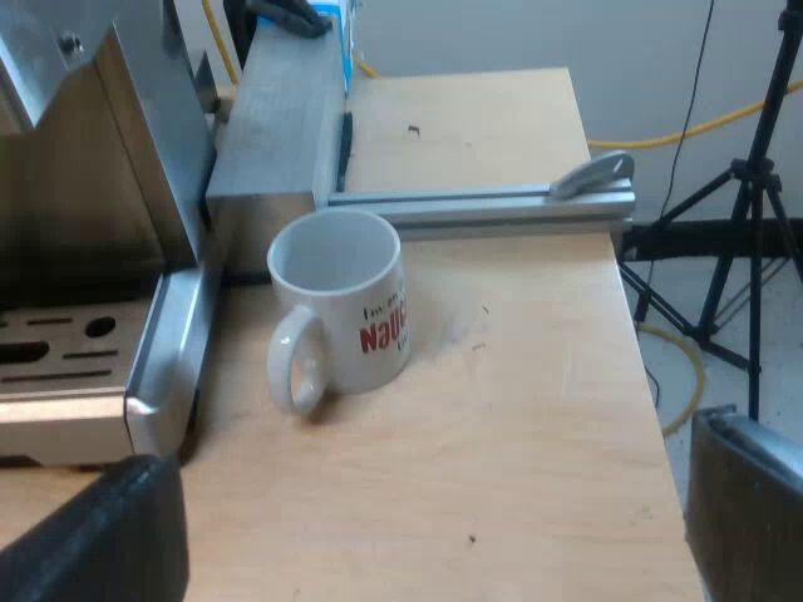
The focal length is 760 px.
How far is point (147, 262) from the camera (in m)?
0.52
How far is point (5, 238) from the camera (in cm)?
50.7
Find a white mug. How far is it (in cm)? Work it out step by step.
Location: (335, 269)
Opposite edges: (338, 208), (338, 391)
Size in pixels = 391 - 208 = 183 px
Actual size ~ 11.8 cm
Distance = focal length * actual size / size in pixels = 760 * 11.8 / 183 = 49.0 cm
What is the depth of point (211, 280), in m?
0.54
